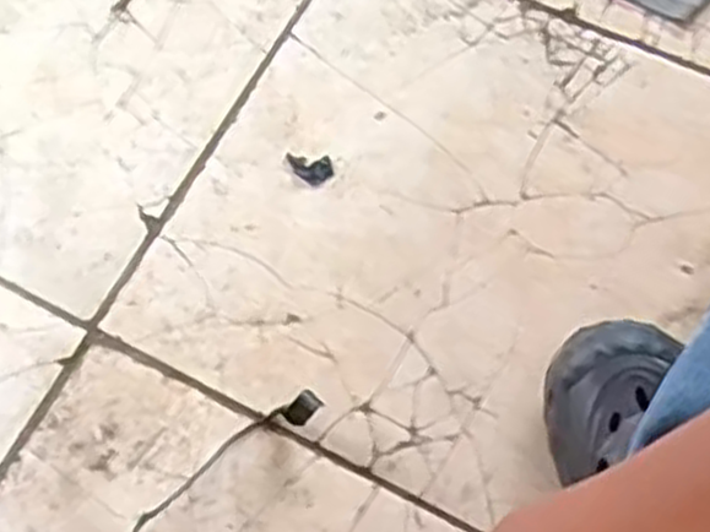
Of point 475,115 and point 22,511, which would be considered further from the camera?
point 475,115

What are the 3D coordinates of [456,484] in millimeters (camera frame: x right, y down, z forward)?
(68, 146, 655)

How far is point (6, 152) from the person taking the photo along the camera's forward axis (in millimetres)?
749

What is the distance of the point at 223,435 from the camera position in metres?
0.67

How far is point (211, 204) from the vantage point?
732 mm

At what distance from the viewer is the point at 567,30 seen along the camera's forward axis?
785 mm

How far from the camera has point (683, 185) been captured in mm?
731

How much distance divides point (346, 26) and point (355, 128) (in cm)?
9.2

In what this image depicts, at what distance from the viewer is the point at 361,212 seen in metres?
0.73

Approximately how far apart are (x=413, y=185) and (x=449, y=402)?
0.546 feet

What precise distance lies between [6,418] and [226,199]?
22.2 cm

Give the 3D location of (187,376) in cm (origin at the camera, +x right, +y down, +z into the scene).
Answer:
(-11.8, 7.8, 68.6)

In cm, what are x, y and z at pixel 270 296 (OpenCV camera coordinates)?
(-6.1, 2.2, 70.6)

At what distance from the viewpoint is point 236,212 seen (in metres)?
0.73

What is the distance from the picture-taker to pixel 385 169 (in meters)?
0.74

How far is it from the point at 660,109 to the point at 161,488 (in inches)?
18.31

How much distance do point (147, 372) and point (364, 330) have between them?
15.7cm

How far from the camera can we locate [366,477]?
0.66m

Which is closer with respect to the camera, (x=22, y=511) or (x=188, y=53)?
(x=22, y=511)

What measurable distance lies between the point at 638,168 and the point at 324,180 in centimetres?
23.4

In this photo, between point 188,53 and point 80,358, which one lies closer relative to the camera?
point 80,358
